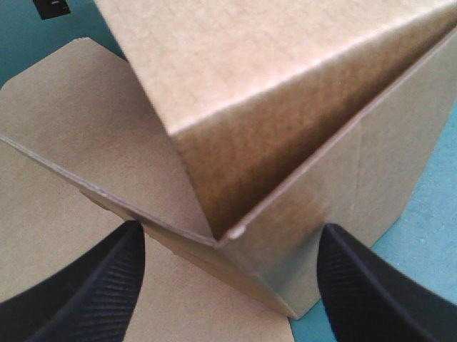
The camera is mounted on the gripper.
left/right + up/down from the gripper axis to the flat-cut brown cardboard box located at (302, 110)
=> For the TCP to aim directly at the flat-cut brown cardboard box located at (302, 110), the required in-plane correction is 1.8 cm right and 5.2 cm up.
